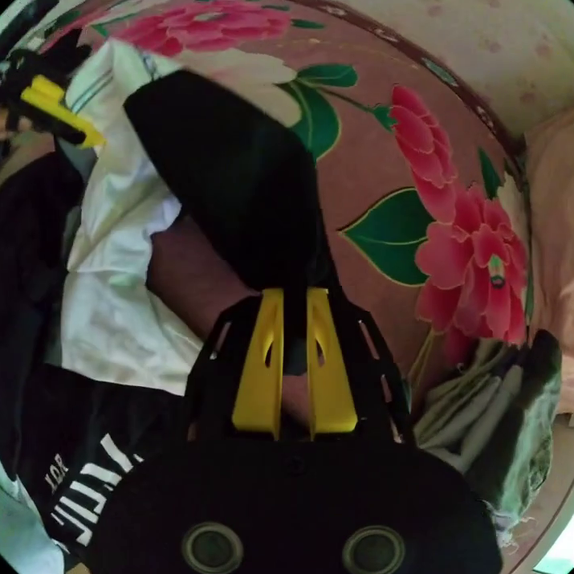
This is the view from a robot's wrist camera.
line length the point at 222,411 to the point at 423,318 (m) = 0.301
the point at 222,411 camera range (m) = 0.062
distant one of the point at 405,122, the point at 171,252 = point at 405,122
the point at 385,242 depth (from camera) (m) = 0.281
